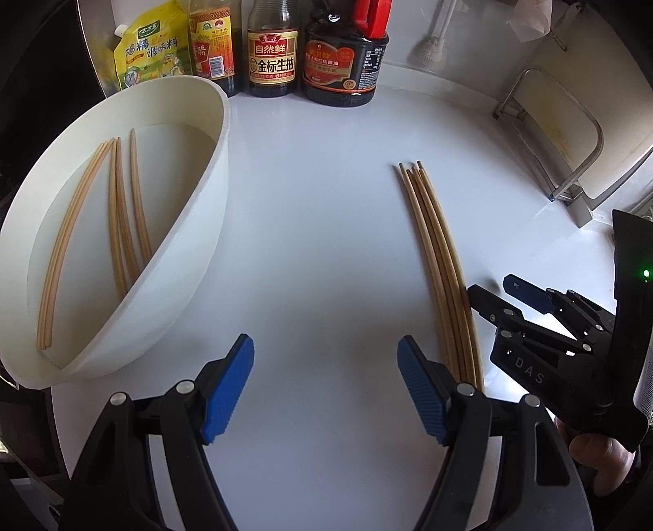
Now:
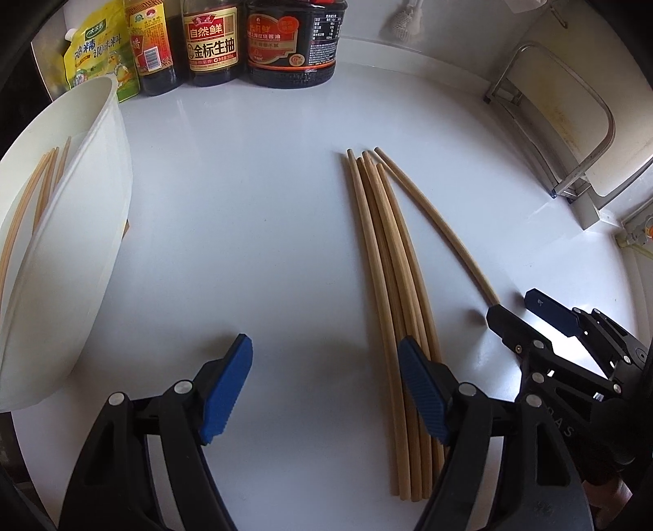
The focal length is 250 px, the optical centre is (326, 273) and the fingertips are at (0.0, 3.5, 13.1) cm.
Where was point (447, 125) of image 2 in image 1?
[465, 142]
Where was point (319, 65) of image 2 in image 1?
[365, 89]
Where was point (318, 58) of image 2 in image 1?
[365, 84]
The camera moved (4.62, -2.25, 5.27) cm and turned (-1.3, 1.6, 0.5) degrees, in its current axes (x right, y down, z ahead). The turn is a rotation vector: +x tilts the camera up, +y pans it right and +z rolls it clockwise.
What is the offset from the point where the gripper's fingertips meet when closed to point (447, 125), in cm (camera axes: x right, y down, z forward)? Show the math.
Match in image 1: (465, 142)
Lens distortion: too large to triangulate
Estimated depth ≈ 22.3 cm
Right of the camera ≈ 13.9 cm
Down from the camera ≈ -16.9 cm
From the fingertips = (right, down, depth) − fingertips = (13.9, -16.9, 22.3) − (0.0, 3.5, 13.1) = (13.9, -20.4, 9.2) cm
If I closed now, would that point be between the fingertips? no
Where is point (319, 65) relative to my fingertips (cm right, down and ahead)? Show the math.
Match in image 1: (365, 89)
Lens distortion: too large to triangulate
Estimated depth ≈ 18.8 cm
Right of the camera ≈ -0.7 cm
Down from the camera ≈ -21.0 cm
From the fingertips = (right, down, depth) − fingertips = (-0.7, -21.0, 18.8) − (0.0, 3.5, 13.1) = (-0.7, -24.5, 5.7) cm
If I closed now, would that point be between the fingertips? no
